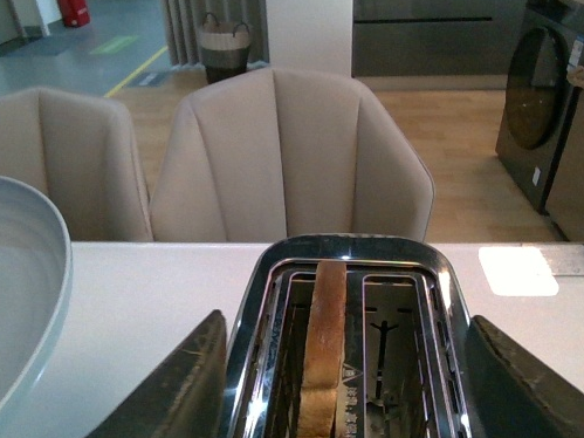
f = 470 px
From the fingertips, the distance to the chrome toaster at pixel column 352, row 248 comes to 10.4 in.
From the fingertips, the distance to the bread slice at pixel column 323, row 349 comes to 5.8 in.
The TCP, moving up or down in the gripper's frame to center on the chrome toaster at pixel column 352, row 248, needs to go 5.1 in down.
